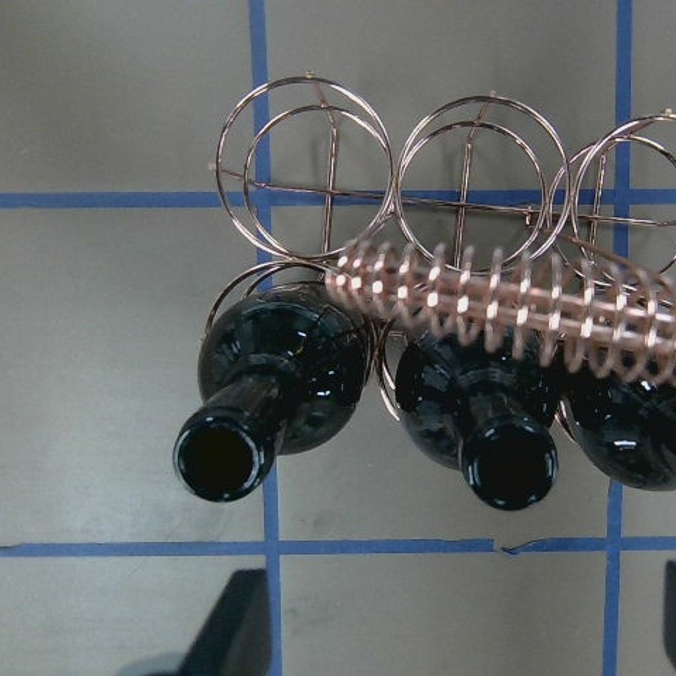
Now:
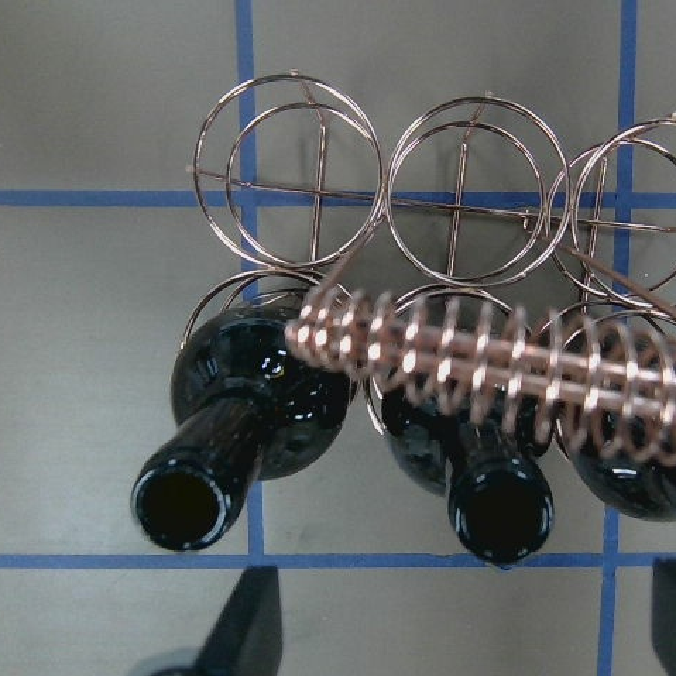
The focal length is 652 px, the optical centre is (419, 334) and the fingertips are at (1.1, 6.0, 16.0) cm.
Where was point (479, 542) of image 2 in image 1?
[490, 491]
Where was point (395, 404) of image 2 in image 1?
[408, 380]
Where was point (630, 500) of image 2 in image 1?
[631, 470]
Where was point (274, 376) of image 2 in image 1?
[296, 352]
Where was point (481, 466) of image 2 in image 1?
[492, 422]
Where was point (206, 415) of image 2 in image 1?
[234, 388]
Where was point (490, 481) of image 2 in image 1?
[500, 432]
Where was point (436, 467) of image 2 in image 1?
[448, 440]
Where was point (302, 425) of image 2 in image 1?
[321, 402]
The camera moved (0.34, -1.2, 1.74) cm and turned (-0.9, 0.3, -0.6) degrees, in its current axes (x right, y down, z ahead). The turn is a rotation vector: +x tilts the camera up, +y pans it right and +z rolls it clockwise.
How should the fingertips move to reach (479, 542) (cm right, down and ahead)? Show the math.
In image 1: (490, 491)
Lens distortion: small
Corrected for the turn = (490, 491) rotated by (0.9, -0.3, 0.6) degrees = (485, 481)
Shift in y = 481 - 542 = -61 px
Pixels from centre = 481 - 334 = 147 px
Depth = (focal length * move down - pixels from centre * move ahead) / shift = (652 * (-1.2) - 147 * 1.74) / (-61) = (-782.4 - 255.78) / (-61) = -1038.18 / (-61) = 17.0 cm
Right of the camera = (x - centre x) * depth / focal length = (479 - 419) * 17.0 / 652 = 1.6 cm
Down from the camera = (y - centre y) * depth / focal length = (542 - 334) * 17.0 / 652 = 5.4 cm
Offset = (right, down, depth) - fingertips = (1.6, 5.4, 17.0) - (1.1, 6.0, 16.0) = (0.5, -0.6, 1.0) cm
Would the fingertips close on that exact spot? maybe
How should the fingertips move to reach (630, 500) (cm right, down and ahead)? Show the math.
In image 1: (631, 470)
Lens distortion: small
Corrected for the turn = (631, 470) rotated by (0.9, -0.3, 0.6) degrees = (625, 461)
Shift in y = 461 - 500 = -39 px
Pixels from centre = 461 - 334 = 127 px
Depth = (focal length * move down - pixels from centre * move ahead) / shift = (652 * (-1.2) - 127 * 1.74) / (-39) = (-782.4 - 220.98) / (-39) = -1003.38 / (-39) = 25.7 cm
Right of the camera = (x - centre x) * depth / focal length = (630 - 419) * 25.7 / 652 = 8.3 cm
Down from the camera = (y - centre y) * depth / focal length = (500 - 334) * 25.7 / 652 = 6.5 cm
Offset = (right, down, depth) - fingertips = (8.3, 6.5, 25.7) - (1.1, 6.0, 16.0) = (7.2, 0.5, 9.7) cm
Would the fingertips close on that exact spot? no
